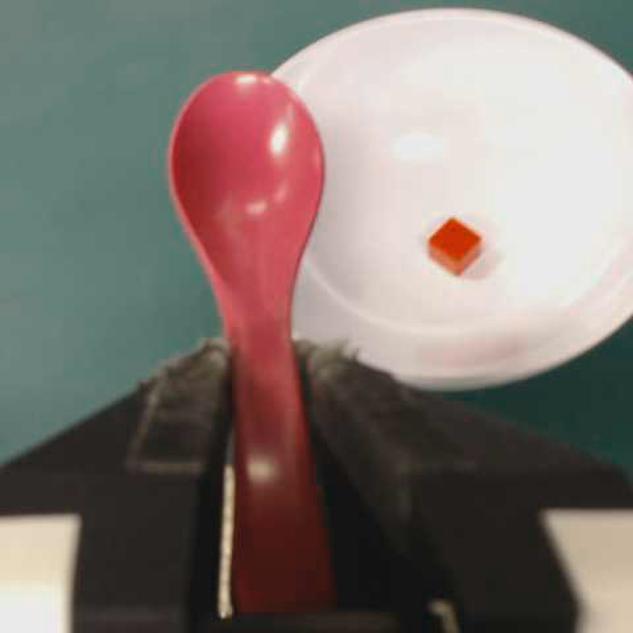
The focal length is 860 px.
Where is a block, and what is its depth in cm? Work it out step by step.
Position in the image: (455, 244)
Opposite edges: (438, 229), (471, 262)
Size in pixels = √((471 − 438)² + (262 − 229)²) = 47 px
Real size ≈ 1.8 cm
Distance = focal length × real size ÷ size in pixels = 860 × 1.8 ÷ 47 = 32.9 cm
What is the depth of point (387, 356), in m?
0.29
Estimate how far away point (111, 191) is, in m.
0.40
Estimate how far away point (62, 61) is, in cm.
44.8
